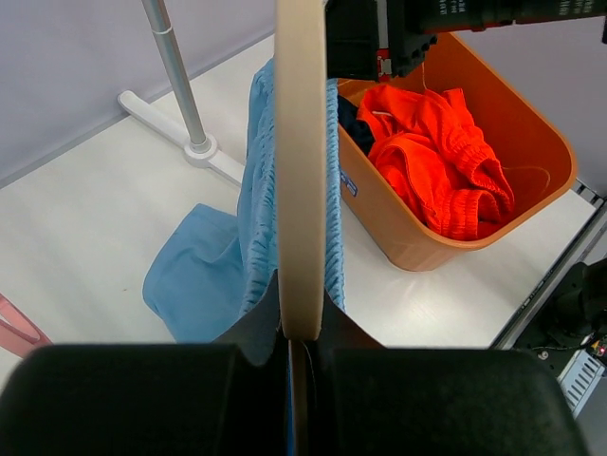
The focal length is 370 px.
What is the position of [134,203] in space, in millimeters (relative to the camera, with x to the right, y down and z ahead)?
(-278, -45, 598)

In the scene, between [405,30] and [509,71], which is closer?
[405,30]

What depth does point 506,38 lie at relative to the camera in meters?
0.68

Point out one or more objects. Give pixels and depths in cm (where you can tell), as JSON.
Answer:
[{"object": "hanger", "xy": [301, 171]}, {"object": "blue shorts", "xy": [251, 218]}, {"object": "basket", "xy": [531, 180], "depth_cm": 55.5}]

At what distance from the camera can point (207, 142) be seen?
2.016 feet

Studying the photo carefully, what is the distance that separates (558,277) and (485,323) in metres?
0.16

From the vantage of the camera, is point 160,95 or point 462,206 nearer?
point 462,206

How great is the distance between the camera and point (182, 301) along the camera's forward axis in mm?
536

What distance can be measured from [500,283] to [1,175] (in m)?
0.83

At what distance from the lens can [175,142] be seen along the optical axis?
639 millimetres

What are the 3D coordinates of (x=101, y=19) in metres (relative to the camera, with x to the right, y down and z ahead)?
(-0.304, -0.315, 0.544)

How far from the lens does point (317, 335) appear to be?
83 mm

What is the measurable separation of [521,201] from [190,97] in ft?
1.68

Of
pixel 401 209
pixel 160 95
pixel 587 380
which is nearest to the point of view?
pixel 401 209

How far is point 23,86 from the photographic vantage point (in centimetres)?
53.2

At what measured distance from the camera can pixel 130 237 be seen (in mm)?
574

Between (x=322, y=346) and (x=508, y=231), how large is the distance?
438 millimetres

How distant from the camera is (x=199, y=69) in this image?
736 mm
